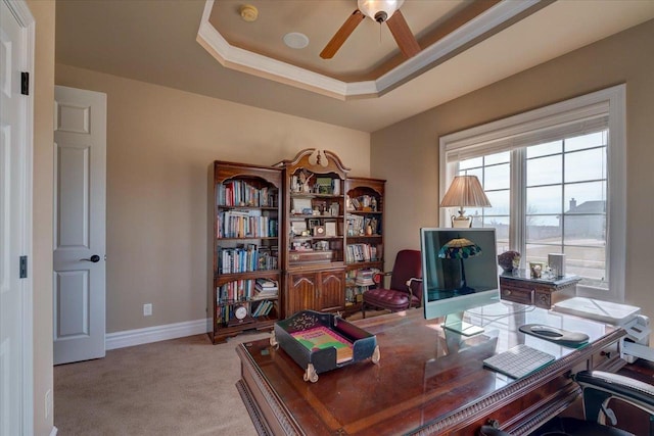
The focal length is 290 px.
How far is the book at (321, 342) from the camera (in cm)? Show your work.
Opposite edges: (292, 333), (352, 359)
Actual size ≈ 25.7 cm
Size in the image = √((352 - 292)² + (359 - 333)²) = 65 px
Depth = focal length × actual size / size in the image = 290 × 25.7 / 65 = 114.7 cm
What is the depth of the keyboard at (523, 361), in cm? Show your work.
Opposite edges: (483, 362), (555, 357)
Actual size ≈ 25.9 cm
Size in the image = √((555 - 483)² + (362 - 357)²) = 72 px
Depth = focal length × actual size / size in the image = 290 × 25.9 / 72 = 104.3 cm
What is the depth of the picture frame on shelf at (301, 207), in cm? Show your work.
Opposite edges: (292, 206), (311, 206)
Actual size ≈ 25.3 cm
Size in the image = 311 - 292 = 19 px
Depth = focal length × actual size / size in the image = 290 × 25.3 / 19 = 386.2 cm
